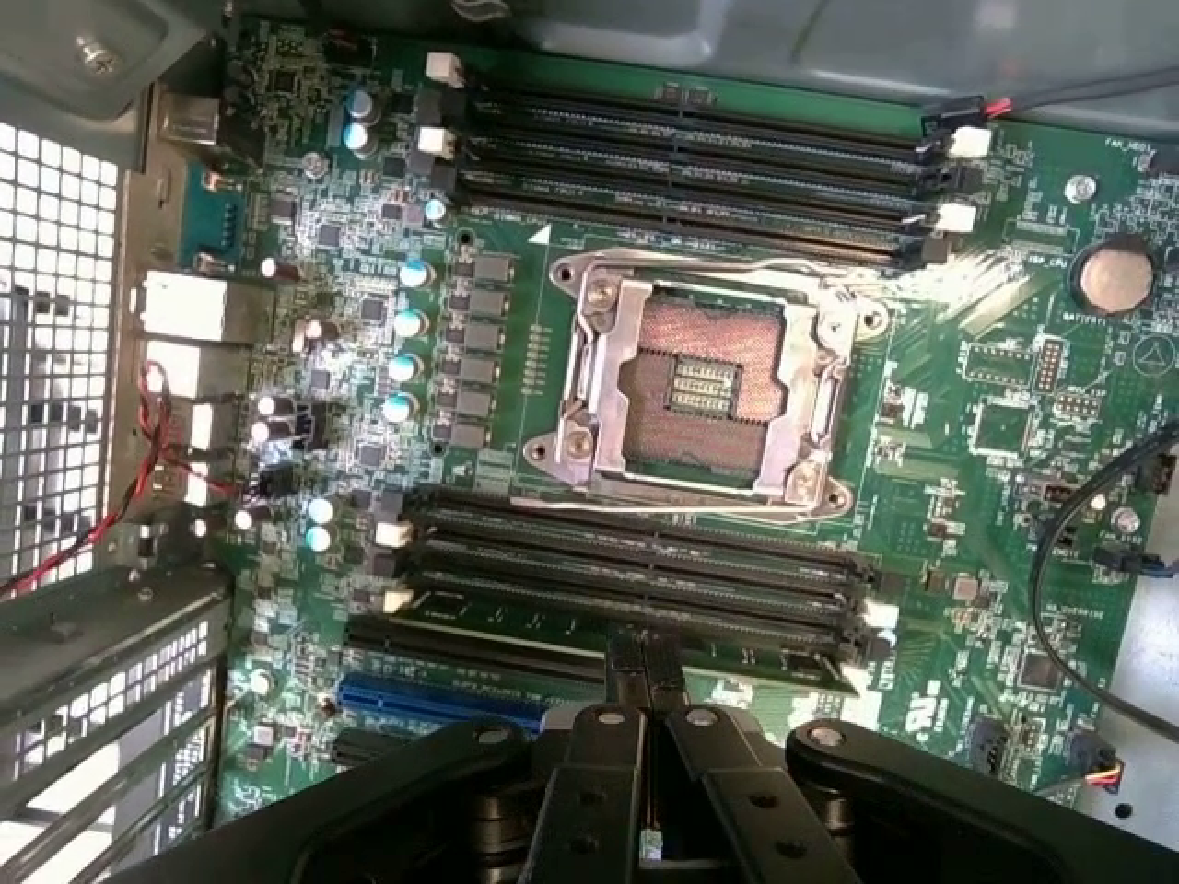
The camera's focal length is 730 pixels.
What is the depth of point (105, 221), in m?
0.188
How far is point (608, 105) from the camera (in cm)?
21.4
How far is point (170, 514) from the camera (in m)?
0.226
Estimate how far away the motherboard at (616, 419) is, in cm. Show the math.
True size ≈ 29.0 cm
Endpoints: (205, 419), (1161, 419)
Size in pixels = 1161 - 205 = 956 px
Distance = focal length × true size / size in pixels = 730 × 29.0 / 956 = 22.1 cm
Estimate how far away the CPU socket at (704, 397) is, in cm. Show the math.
True size ≈ 7.6 cm
Endpoints: (697, 511), (714, 263)
Size in pixels = √((714 - 697)² + (511 - 263)²) = 249 px
Distance = focal length × true size / size in pixels = 730 × 7.6 / 249 = 22.3 cm
